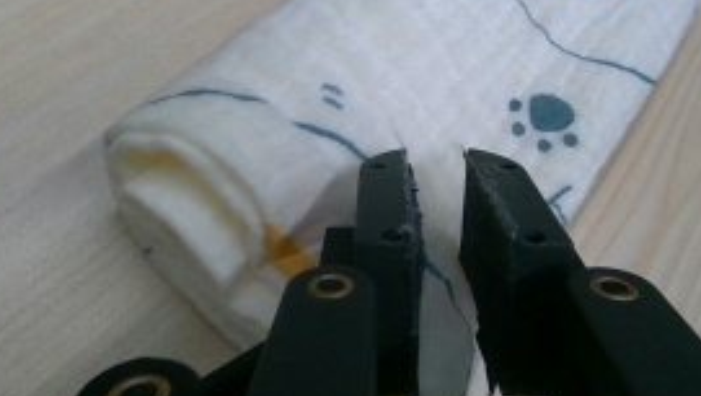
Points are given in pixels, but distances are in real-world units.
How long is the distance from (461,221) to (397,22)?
0.042 meters

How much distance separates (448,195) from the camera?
0.335ft

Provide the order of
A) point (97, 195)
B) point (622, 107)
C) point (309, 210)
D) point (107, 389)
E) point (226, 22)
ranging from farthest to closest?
point (622, 107) > point (226, 22) > point (97, 195) > point (309, 210) > point (107, 389)

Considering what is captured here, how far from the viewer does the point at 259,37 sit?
0.097 metres

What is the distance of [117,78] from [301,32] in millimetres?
44

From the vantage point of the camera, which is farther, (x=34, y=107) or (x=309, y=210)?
(x=34, y=107)

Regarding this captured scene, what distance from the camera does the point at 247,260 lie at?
8.1 cm

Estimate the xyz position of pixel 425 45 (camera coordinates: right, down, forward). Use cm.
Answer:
(1.5, -3.1, 11.0)

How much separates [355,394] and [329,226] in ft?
0.124

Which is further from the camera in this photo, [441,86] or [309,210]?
[441,86]

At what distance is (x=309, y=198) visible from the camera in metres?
0.086

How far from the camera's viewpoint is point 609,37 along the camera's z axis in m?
0.153

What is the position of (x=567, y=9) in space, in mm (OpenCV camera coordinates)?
(59, -51, 146)

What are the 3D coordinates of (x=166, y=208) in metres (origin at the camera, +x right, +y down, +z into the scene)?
(-0.025, 0.001, 0.080)

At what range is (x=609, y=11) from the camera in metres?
0.156

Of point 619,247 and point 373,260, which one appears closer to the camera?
point 373,260

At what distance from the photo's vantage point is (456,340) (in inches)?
3.37

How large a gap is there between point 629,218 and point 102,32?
0.136 metres

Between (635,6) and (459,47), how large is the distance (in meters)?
0.084

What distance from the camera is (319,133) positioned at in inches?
3.63

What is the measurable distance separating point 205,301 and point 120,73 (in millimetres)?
58

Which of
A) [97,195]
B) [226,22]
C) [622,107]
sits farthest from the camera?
[622,107]

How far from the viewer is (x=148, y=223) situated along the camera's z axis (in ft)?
0.275
